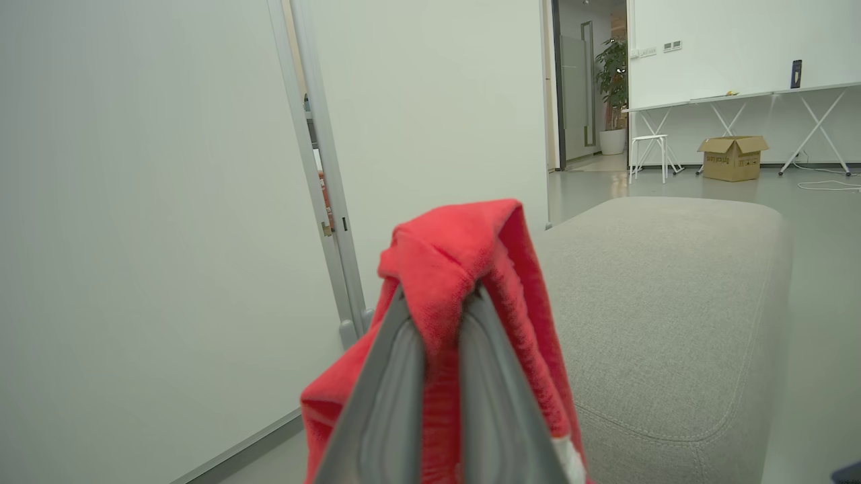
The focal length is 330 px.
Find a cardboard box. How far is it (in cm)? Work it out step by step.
Position in the image: (730, 152)
Opposite edges: (732, 136), (734, 181)
Size in the image = √((734 - 732)² + (181 - 136)²) = 45 px
Physical size ≈ 37.6 cm
Distance from the camera = focal length · physical size / size in the image = 330 · 37.6 / 45 = 275.7 cm
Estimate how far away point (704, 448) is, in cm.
31.8
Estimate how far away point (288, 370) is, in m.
0.766
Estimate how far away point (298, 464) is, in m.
0.709
